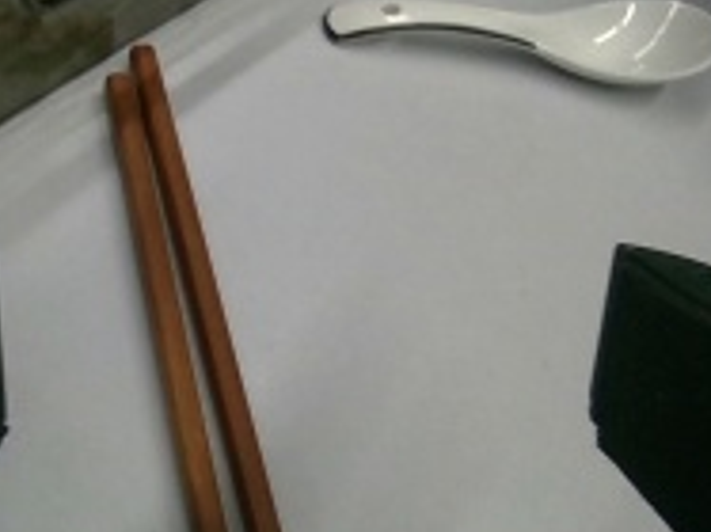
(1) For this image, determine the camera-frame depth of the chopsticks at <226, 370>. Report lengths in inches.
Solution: 7.0 inches.
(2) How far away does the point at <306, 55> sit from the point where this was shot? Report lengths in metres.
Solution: 0.258 metres.
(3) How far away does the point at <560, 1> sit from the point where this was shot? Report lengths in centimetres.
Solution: 32.7 centimetres.
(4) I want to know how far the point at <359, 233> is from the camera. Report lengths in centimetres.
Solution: 22.0 centimetres.
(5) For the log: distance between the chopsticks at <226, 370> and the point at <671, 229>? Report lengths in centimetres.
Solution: 14.9 centimetres.
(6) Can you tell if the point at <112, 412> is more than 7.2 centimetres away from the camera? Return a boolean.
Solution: True
